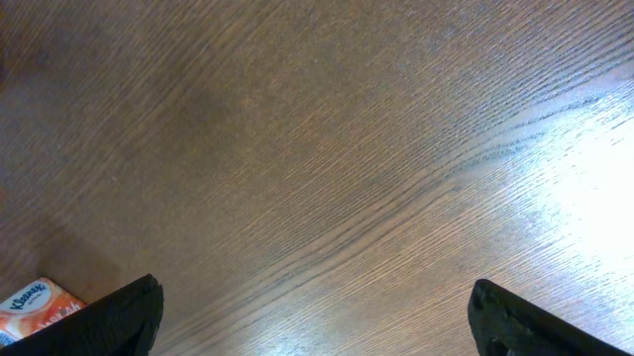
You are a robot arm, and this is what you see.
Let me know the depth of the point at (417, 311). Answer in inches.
The point at (417, 311) is at a depth of 10.2 in.
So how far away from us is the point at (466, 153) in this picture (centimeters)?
In this image, the depth of the point at (466, 153) is roughly 21.7 cm.
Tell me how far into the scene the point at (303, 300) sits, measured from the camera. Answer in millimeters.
Relative to the camera, the point at (303, 300) sits at a depth of 269 mm.
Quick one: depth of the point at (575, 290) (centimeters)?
From where the picture was taken, the point at (575, 290) is about 23.6 cm away.
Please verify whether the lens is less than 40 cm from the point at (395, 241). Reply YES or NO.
YES
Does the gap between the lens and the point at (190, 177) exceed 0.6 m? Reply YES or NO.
NO
